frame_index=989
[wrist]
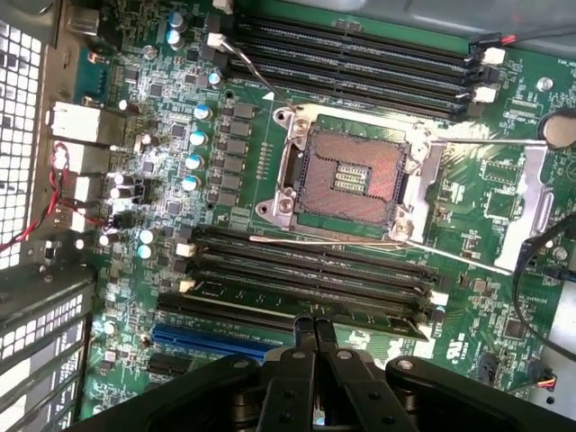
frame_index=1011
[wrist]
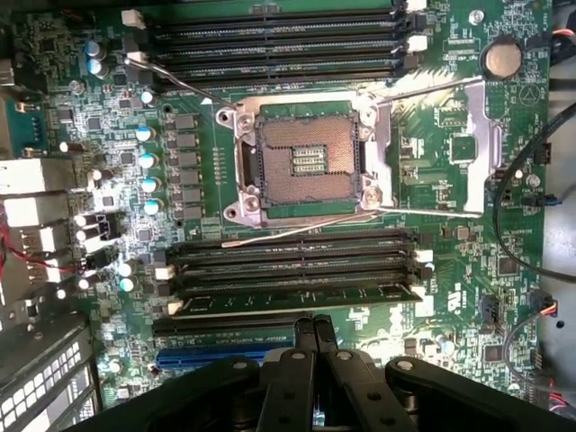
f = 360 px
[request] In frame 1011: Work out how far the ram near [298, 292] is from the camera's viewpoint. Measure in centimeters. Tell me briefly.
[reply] Looks like 21.1 cm.
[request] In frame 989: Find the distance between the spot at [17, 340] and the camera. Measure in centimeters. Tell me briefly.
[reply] About 16.0 cm from the camera.
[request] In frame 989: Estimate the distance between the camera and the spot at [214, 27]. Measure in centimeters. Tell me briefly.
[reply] Looks like 19.9 cm.
